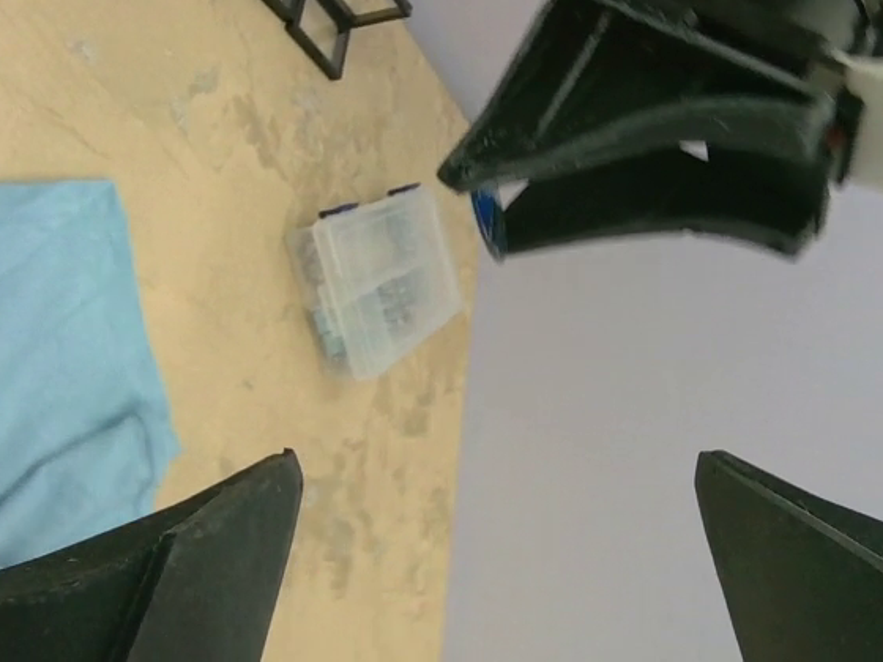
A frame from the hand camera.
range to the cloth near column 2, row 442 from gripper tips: 0.303 m
